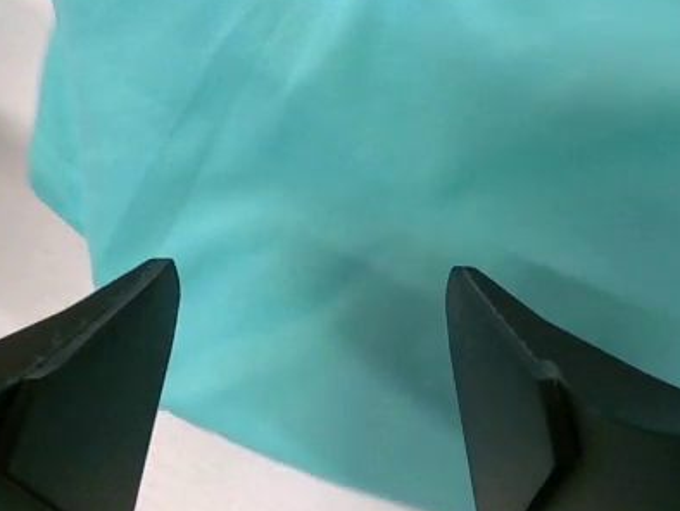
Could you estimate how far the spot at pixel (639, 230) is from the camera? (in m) Maybe 0.195 m.
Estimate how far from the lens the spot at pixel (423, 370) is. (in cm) I'd estimate 23.7 cm.
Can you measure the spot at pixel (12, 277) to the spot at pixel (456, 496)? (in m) Close to 0.216 m.
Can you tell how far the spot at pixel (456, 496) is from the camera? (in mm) About 248 mm from the camera.
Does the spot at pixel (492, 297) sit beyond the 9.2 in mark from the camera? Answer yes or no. no
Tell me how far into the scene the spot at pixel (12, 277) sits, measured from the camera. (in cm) It's 31.1 cm away.
